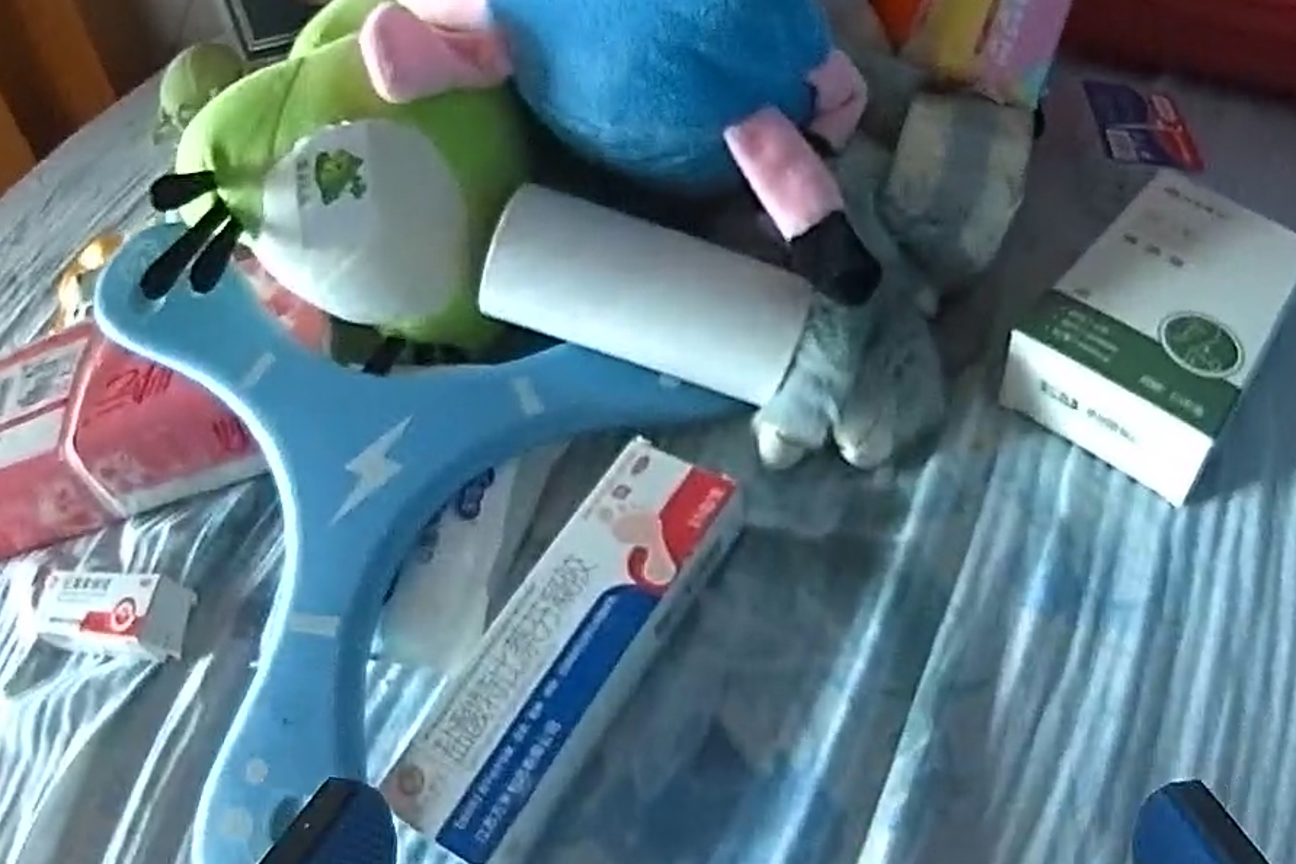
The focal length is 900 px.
[request] Where in the image can you see the long red-and-blue carton?
[reply] (573, 653)
[request] Report the depth value at the plush toys at pixel (581, 13).
[reply] 23 cm
